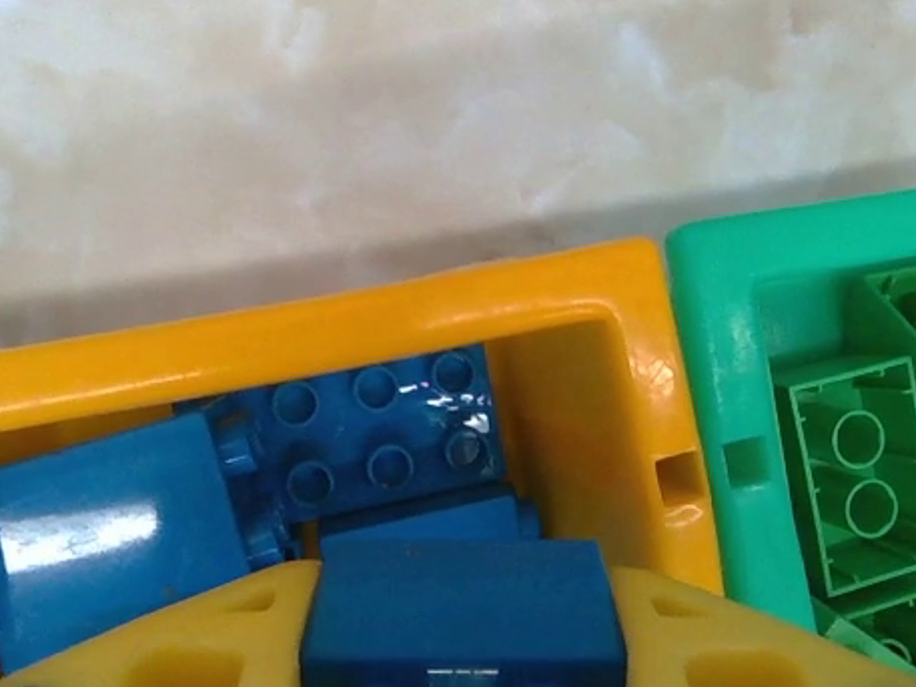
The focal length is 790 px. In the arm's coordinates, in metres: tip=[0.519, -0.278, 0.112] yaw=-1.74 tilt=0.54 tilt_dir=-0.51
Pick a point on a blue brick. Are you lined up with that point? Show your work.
Blue brick: at (466, 613)
Where the gripper would land: (462, 610)
Error right in the picture ≈ -0.003 m
Error up in the picture ≈ 0.006 m
Picture right, in the arm's axes = (cos(yaw), sin(yaw)) = (cos(-1.74), sin(-1.74)) = (-0.168, -0.986)
Picture up, in the arm's axes = (-sin(yaw), cos(yaw)) = (0.986, -0.168)
Move = error right × picture right + error up × picture up = -0.003 × (-0.168, -0.986) + 0.006 × (0.986, -0.168) = (0.006, 0.002) m
Goal = tip + move = (0.519, -0.278) + (0.006, 0.002) = (0.525, -0.276) m
Length of the move = √(0.006² + 0.002²) = 0.006 m
Lined up (within 0.02 m)? 0.006 < 0.02, so yes
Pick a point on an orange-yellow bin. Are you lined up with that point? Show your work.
Orange-yellow bin: at (630, 361)
Where the gripper would land: (462, 610)
Error right in the picture ≈ 0.026 m
Error up in the picture ≈ 0.030 m
Picture right, in the arm's axes = (cos(yaw), sin(yaw)) = (cos(-1.74), sin(-1.74)) = (-0.168, -0.986)
Picture up, in the arm's axes = (-sin(yaw), cos(yaw)) = (0.986, -0.168)
Move = error right × picture right + error up × picture up = 0.026 × (-0.168, -0.986) + 0.030 × (0.986, -0.168) = (0.025, -0.031) m
Goal = tip + move = (0.519, -0.278) + (0.025, -0.031) = (0.544, -0.309) m
Length of the move = √(0.025² + (-0.031)²) = 0.040 m
Lined up (within 0.02 m)? 0.040 ≥ 0.02, so no
